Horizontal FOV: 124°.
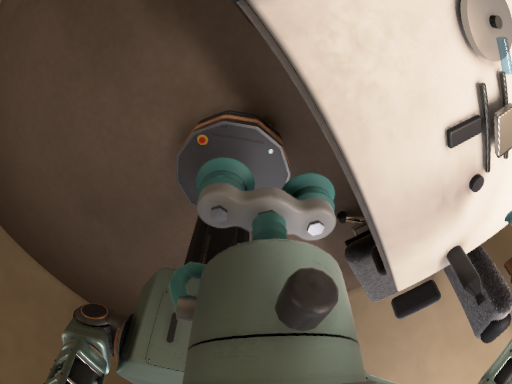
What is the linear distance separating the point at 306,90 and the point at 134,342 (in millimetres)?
589

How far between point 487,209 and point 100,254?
9.090 feet

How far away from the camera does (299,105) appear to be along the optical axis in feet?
3.811

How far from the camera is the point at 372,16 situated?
29.1cm

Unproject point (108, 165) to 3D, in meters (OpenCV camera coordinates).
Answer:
(-0.989, -0.178, 1.371)

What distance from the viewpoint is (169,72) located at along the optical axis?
3.468ft

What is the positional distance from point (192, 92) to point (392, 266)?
1182mm

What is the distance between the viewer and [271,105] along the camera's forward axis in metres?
1.166

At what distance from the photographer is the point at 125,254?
1.899 metres

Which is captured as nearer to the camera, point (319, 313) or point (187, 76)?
point (319, 313)

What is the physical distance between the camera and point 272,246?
0.065 meters

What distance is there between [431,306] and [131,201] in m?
2.614

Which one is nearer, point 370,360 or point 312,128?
point 312,128

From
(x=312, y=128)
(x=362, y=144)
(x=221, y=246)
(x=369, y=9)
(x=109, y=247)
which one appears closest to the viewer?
(x=369, y=9)

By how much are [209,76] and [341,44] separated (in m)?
0.903

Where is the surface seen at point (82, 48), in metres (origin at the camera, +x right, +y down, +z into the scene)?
(-0.993, -0.821, 0.922)

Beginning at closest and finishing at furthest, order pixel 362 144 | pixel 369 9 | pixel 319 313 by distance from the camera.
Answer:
pixel 319 313 → pixel 369 9 → pixel 362 144

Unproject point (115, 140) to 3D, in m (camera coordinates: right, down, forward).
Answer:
(-0.872, -0.320, 1.270)

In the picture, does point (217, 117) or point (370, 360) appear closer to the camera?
point (217, 117)

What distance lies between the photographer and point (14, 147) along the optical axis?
124.6 cm

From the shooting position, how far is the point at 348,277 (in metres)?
2.030

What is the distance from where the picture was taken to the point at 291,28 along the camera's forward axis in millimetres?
317

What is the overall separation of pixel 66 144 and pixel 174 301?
180.9 centimetres
